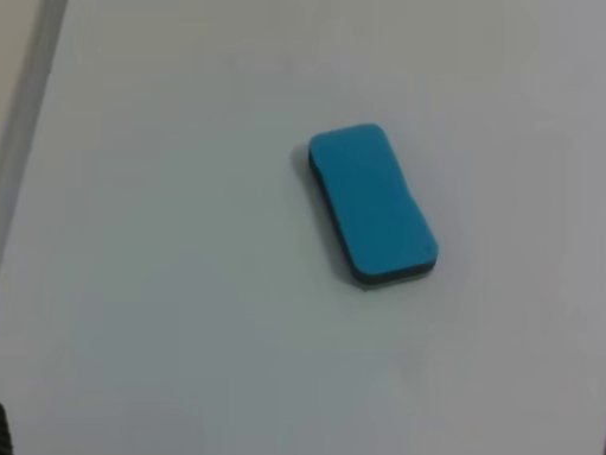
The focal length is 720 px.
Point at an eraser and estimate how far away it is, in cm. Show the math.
Pixel: (371, 203)
Edge pixels: (331, 220), (409, 189)
Size in pixels = √((409 − 331)² + (220 − 189)²) = 84 px
True size ≈ 5.0 cm
Distance = focal length × true size ÷ size in pixels = 720 × 5.0 ÷ 84 = 42.9 cm
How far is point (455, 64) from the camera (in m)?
0.49
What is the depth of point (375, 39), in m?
0.50
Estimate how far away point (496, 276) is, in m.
0.41
